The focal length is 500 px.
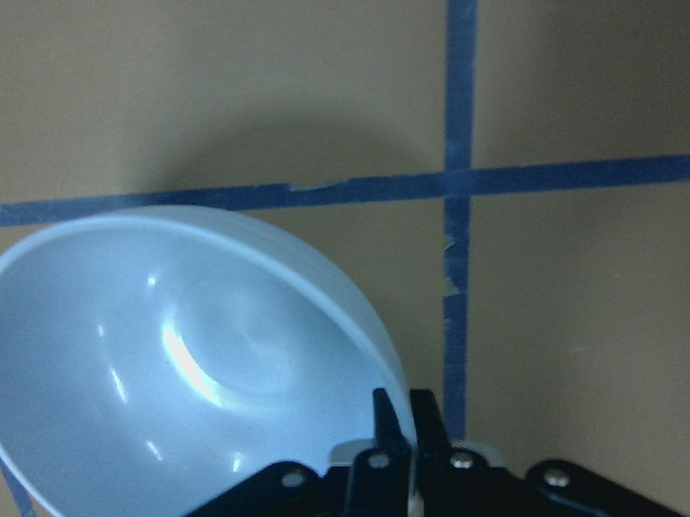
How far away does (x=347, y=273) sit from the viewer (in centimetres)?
21.0

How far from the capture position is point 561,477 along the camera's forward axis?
10.4cm

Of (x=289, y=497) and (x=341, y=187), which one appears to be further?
(x=341, y=187)

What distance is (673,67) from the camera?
0.547ft

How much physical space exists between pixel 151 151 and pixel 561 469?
0.582ft

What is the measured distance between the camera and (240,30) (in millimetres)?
177

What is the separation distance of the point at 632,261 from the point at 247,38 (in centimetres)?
16.7

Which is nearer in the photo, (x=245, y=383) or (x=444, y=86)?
(x=444, y=86)

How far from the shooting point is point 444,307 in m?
0.210

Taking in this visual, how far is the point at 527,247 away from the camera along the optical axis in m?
0.196

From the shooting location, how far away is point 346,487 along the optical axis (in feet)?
0.355

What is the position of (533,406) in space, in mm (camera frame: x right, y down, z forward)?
(83, 66, 224)

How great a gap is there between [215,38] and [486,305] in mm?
147

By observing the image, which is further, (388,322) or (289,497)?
(388,322)

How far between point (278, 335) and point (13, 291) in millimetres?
88

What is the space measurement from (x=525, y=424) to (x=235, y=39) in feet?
0.665

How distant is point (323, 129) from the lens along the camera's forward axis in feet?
0.616

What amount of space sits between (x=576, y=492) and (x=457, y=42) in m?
0.141

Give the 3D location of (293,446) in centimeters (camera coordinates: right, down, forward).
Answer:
(-2.1, 7.2, 19.4)

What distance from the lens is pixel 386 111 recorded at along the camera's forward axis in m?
0.183

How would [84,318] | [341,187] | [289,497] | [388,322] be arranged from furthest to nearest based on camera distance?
[388,322] > [341,187] > [84,318] > [289,497]

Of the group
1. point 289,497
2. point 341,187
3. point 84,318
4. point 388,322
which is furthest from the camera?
point 388,322

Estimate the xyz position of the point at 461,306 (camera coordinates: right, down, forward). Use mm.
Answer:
(48, 19, 209)
